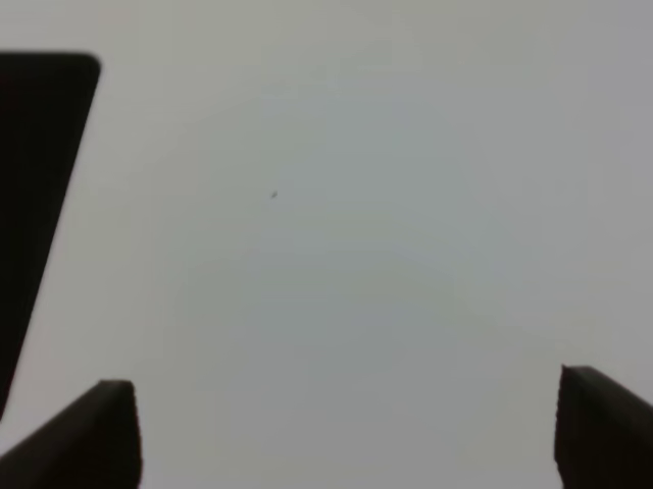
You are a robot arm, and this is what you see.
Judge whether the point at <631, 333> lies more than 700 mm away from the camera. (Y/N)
N.

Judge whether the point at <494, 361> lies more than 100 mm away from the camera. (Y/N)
Y.

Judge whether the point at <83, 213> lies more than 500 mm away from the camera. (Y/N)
N.

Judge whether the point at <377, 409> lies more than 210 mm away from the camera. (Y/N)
Y.

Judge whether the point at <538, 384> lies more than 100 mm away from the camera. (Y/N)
Y.

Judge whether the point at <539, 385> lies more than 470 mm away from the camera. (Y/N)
N.

